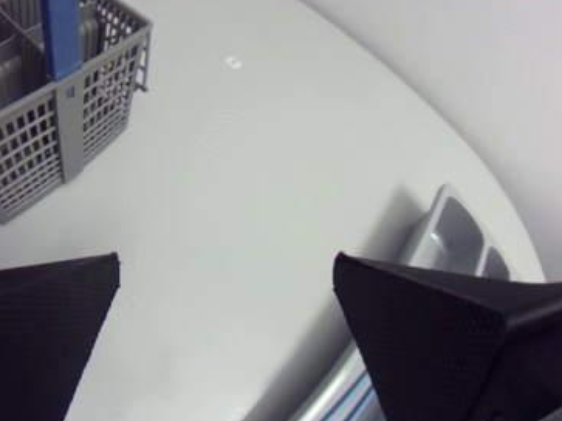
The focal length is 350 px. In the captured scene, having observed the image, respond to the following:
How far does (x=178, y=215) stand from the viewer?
10.85 inches

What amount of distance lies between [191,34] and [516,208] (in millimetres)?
680

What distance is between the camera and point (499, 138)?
55.0 cm

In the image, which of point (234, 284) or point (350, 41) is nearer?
point (234, 284)

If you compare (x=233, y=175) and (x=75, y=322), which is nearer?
(x=75, y=322)

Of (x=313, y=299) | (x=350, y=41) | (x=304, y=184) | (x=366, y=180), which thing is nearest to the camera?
(x=313, y=299)

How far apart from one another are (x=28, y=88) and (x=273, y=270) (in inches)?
9.52

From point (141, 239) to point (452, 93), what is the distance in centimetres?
55.4

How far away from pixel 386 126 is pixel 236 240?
0.956 ft

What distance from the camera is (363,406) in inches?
10.54

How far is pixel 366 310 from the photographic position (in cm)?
8.8

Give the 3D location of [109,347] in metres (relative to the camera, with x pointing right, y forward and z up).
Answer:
(-0.113, 0.208, -0.098)

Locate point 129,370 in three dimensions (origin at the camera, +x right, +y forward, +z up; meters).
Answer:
(-0.099, 0.208, -0.113)

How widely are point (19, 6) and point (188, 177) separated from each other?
214 millimetres

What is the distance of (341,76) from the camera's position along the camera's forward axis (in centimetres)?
47.5

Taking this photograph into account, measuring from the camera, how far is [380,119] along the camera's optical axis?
0.47 meters

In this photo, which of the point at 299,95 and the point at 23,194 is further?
the point at 299,95

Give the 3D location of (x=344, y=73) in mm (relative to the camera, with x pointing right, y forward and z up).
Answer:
(97, 482, 197)

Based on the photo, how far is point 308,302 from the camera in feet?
0.97

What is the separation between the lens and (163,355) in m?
0.22

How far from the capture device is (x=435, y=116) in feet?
1.82

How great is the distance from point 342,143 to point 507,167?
0.40 m

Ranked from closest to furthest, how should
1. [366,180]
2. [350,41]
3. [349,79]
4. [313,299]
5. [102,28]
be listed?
[102,28] < [313,299] < [366,180] < [349,79] < [350,41]
